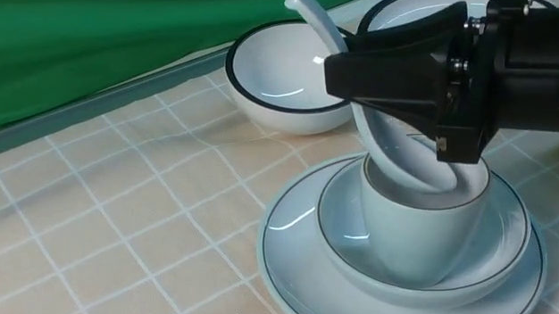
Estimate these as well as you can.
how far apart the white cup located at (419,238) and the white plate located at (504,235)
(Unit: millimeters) 68 mm
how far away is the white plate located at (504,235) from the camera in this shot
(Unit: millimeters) 482 mm
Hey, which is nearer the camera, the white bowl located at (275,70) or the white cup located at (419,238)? the white cup
